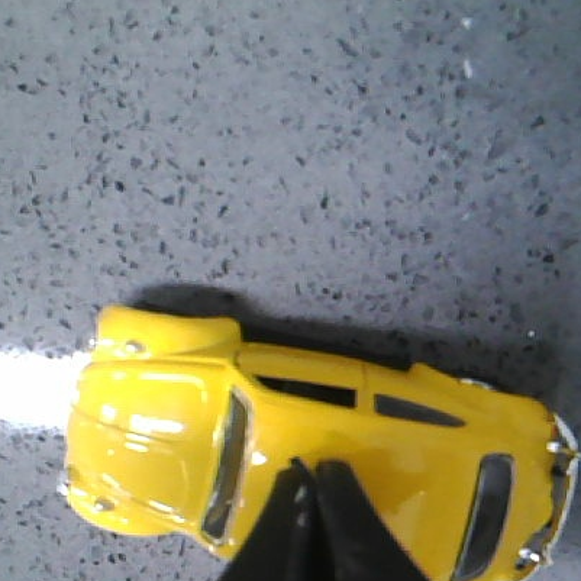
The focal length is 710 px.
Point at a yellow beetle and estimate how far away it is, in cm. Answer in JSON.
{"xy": [190, 413], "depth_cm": 13.1}
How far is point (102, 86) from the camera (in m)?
0.15
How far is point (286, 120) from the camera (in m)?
0.15
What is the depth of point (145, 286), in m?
0.16
